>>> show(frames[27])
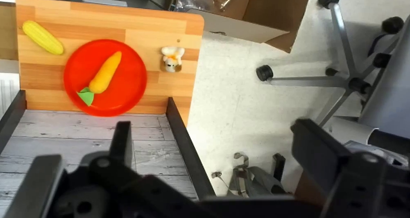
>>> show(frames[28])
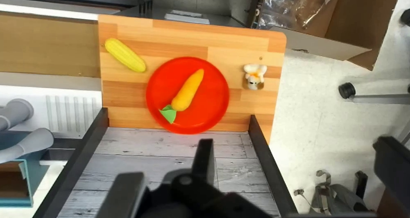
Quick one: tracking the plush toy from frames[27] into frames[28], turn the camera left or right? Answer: Right
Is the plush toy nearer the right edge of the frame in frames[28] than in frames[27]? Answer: Yes
